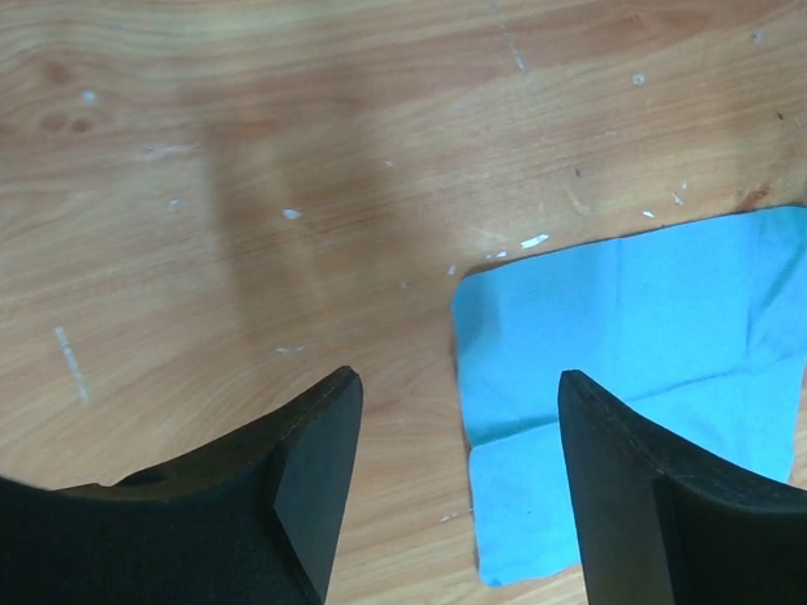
- does the light-blue cloth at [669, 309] fall within 7 in of gripper tips
- Yes.
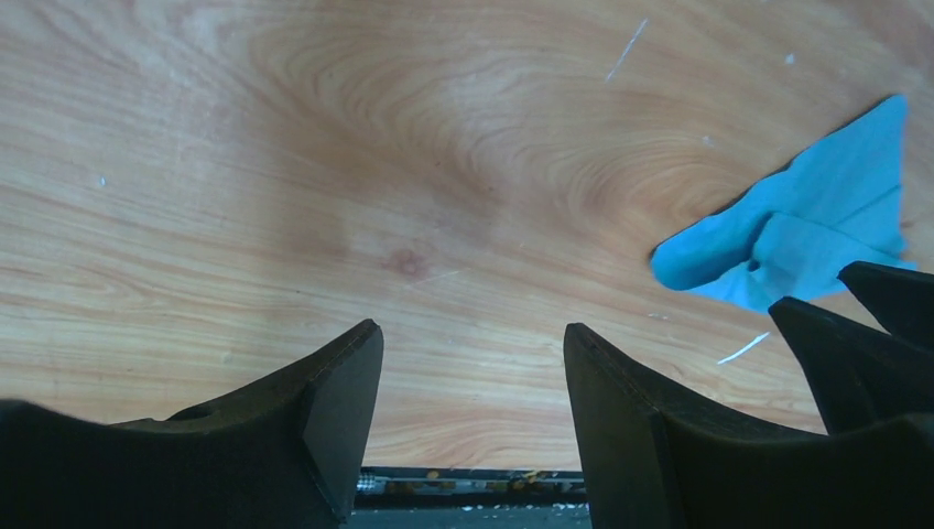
- does the light-blue cloth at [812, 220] fall within 4 in of gripper tips
- No.
